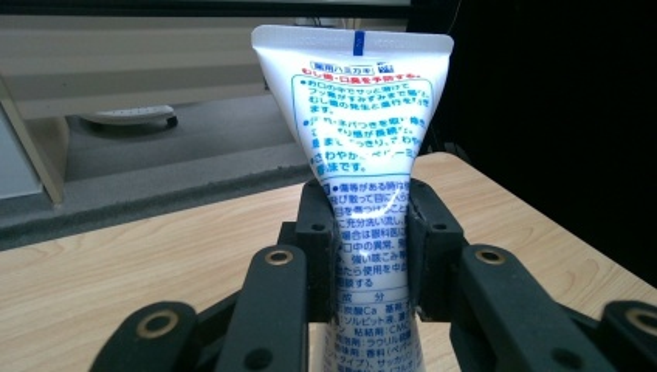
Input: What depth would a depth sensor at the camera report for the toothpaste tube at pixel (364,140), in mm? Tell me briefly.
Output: Looks like 91 millimetres.
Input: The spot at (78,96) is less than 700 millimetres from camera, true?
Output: No
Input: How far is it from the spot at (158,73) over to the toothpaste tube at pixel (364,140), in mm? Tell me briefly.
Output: 1272 millimetres
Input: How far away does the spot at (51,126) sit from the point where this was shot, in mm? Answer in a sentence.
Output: It's 1369 millimetres away.
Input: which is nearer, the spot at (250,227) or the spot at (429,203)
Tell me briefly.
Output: Should be the spot at (429,203).
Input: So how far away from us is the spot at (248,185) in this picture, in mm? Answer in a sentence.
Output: The spot at (248,185) sits about 1413 millimetres away.
